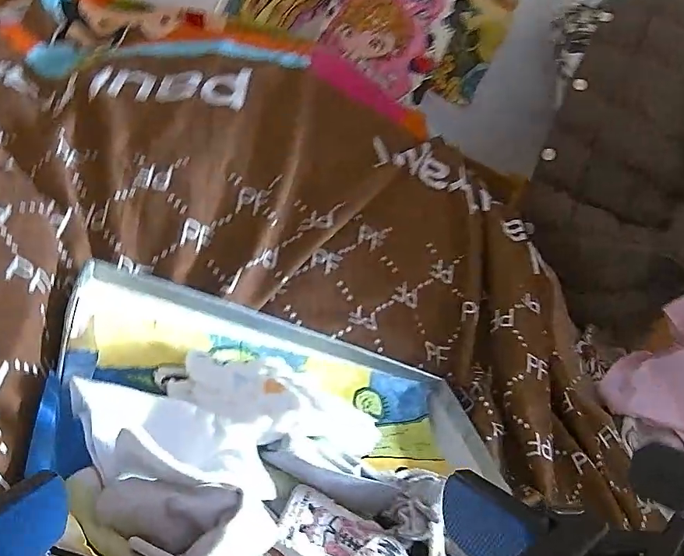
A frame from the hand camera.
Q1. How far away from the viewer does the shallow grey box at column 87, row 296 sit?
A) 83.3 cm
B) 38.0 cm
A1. B

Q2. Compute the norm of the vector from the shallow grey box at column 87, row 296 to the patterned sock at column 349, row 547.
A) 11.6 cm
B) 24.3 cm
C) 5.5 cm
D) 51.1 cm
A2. B

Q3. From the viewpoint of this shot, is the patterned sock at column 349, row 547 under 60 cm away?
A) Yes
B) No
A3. A

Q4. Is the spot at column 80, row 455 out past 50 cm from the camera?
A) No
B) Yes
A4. A

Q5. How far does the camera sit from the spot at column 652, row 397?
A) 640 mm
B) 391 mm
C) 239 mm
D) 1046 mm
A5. A

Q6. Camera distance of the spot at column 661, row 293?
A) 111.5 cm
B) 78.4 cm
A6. B

